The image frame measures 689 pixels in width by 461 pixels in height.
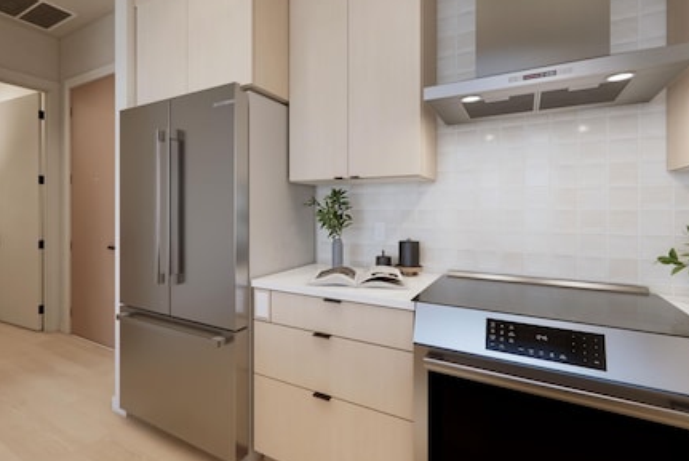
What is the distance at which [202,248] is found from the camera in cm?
187

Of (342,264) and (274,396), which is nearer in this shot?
(274,396)

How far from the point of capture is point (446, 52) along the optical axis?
2043mm

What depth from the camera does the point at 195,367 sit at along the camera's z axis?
189 centimetres

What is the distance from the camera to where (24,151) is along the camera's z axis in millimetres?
3681

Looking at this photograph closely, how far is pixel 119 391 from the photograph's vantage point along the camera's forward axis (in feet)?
7.41

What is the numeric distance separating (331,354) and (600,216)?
1298 millimetres

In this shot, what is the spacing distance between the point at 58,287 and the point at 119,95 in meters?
2.53

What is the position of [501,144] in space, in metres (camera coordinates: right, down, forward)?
(0.74, -0.42, 1.97)

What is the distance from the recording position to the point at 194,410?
1.91 m

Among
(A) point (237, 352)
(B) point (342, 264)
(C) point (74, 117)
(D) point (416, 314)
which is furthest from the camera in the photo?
(C) point (74, 117)

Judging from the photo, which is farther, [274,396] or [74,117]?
[74,117]

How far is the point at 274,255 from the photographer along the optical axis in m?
2.03

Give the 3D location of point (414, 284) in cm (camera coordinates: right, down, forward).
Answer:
(30, 24, 182)

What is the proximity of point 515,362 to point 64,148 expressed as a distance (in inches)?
168

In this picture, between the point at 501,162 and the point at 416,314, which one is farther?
the point at 501,162

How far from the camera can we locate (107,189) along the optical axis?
10.9ft

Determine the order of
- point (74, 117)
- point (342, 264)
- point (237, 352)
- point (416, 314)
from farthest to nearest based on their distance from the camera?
1. point (74, 117)
2. point (342, 264)
3. point (237, 352)
4. point (416, 314)

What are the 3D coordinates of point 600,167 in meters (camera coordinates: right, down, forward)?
(1.08, -0.28, 1.80)

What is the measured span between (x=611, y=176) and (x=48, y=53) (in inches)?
186

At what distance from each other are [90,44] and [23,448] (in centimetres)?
334

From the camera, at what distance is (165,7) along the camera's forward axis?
213 centimetres

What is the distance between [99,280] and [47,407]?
52.5 inches
